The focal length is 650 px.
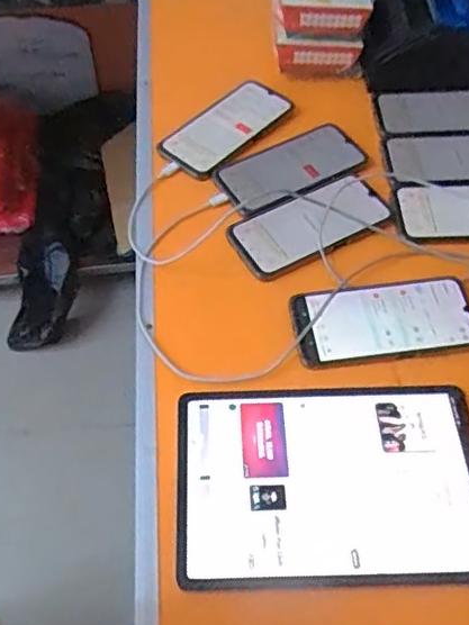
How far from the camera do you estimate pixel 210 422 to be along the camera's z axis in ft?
1.883

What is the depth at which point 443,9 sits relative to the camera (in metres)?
0.783

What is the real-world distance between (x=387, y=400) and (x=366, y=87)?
16.87 inches

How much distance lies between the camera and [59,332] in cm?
156.8

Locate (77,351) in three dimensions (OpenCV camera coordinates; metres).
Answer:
(-0.378, 0.093, 1.556)

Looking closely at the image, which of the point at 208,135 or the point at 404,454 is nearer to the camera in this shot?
the point at 404,454

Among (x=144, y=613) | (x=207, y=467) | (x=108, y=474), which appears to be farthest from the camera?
(x=108, y=474)

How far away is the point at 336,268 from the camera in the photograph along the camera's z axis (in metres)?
0.670

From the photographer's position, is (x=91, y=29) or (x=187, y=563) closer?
(x=187, y=563)

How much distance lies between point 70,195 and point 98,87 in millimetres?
533

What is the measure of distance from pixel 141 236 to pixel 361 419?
0.968ft

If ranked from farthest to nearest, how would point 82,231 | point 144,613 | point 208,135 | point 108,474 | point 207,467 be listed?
1. point 82,231
2. point 108,474
3. point 208,135
4. point 207,467
5. point 144,613

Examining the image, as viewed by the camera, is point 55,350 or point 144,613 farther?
point 55,350

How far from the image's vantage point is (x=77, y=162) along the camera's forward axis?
1.659 m

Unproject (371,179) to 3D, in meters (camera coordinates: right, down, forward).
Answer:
(0.151, -0.147, 0.720)

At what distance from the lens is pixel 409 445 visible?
0.559m

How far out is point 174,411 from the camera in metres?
0.580

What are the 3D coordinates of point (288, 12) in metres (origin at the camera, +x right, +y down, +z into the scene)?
(0.063, -0.350, 0.753)

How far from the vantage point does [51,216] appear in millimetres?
1625

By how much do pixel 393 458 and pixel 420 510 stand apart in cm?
4.6

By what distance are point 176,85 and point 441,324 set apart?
581mm

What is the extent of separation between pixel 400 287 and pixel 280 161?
0.210 meters

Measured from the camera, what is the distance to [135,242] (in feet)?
2.246
